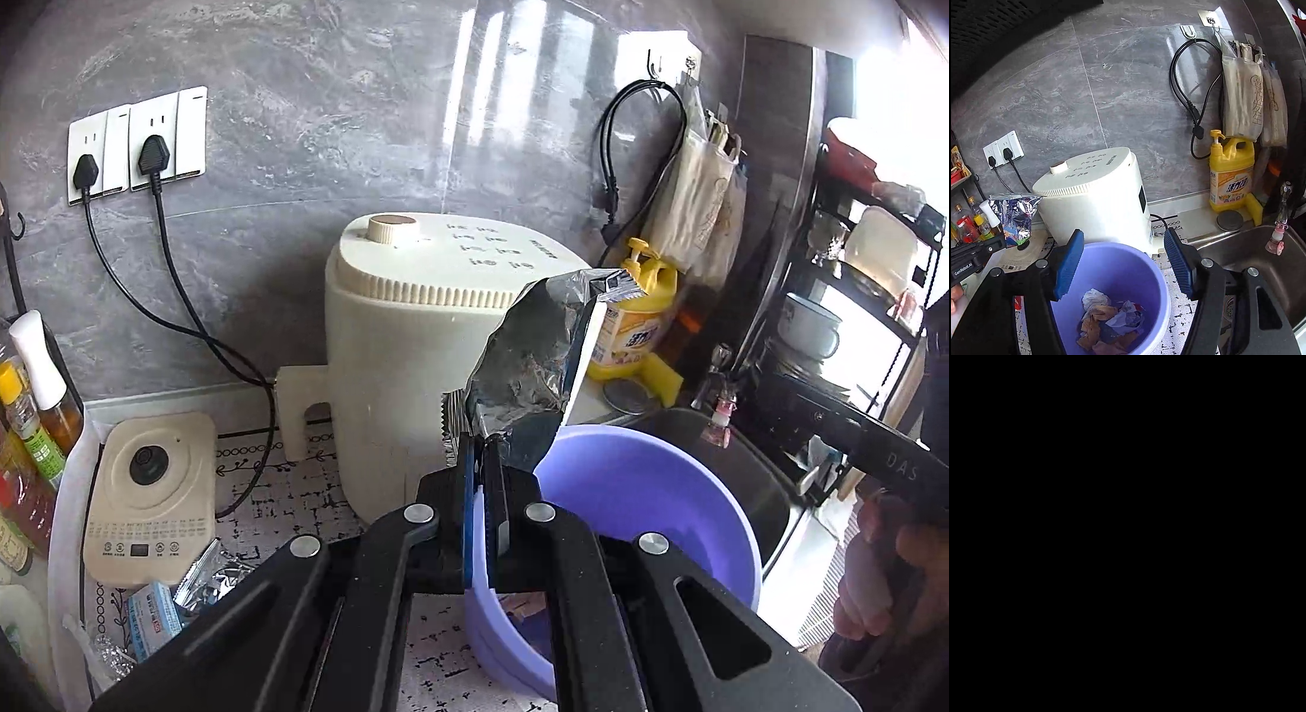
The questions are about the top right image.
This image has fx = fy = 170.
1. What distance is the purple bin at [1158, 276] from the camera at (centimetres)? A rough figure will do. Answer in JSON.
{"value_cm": 17}
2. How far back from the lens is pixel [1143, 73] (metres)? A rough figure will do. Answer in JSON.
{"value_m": 0.37}
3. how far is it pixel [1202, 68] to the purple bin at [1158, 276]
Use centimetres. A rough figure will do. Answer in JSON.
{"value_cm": 48}
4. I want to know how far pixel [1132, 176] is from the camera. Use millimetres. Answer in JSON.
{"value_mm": 285}
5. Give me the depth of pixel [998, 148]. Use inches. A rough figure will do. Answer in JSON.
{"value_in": 17}
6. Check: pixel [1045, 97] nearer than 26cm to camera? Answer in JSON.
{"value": false}
